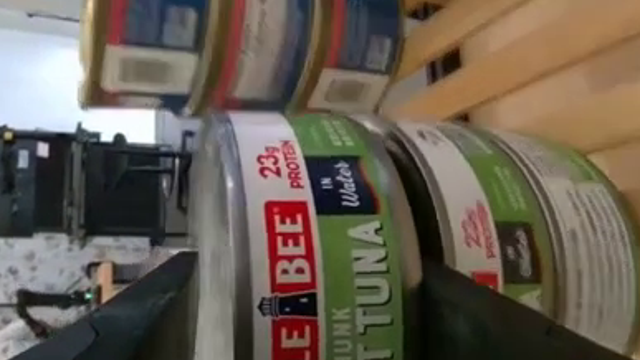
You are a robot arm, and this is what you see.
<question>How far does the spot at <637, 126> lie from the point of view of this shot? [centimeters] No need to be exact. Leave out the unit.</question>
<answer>15</answer>
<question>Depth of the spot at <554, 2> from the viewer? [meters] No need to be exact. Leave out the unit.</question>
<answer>0.17</answer>
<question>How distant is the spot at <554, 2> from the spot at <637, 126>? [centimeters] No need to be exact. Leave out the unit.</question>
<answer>5</answer>
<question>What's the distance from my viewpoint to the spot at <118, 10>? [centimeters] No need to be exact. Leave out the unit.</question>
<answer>17</answer>
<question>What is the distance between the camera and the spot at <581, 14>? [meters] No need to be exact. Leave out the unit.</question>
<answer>0.17</answer>
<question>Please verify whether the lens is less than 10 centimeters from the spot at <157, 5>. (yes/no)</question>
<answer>no</answer>
